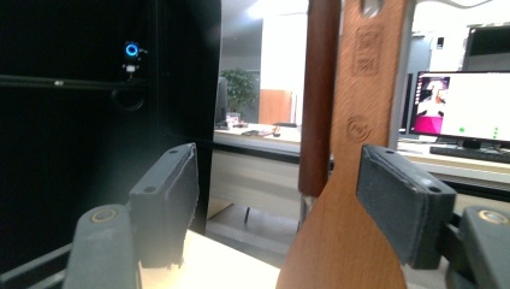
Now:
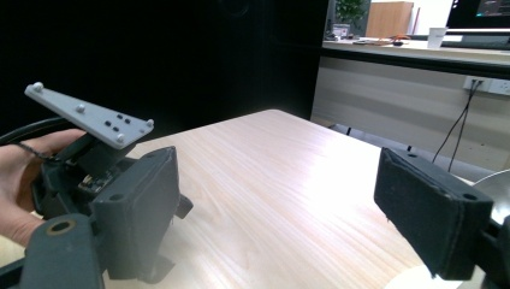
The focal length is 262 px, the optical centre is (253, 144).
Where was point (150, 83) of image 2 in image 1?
[20, 184]
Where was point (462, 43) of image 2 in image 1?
hidden
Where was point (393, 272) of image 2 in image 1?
out of view
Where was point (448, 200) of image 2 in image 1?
on the gripper
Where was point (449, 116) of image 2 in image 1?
hidden
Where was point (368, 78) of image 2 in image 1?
[257, 163]
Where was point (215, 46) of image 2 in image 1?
[107, 138]
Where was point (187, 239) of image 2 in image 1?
out of view
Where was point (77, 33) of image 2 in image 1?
out of view
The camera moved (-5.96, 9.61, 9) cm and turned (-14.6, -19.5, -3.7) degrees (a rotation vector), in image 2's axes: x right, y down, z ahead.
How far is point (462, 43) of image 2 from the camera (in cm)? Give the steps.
In image 1: hidden, so can't triangulate
Depth ≈ 131.3 cm
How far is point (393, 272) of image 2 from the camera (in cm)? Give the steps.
In image 1: out of view, so can't triangulate
Depth ≈ 25.0 cm
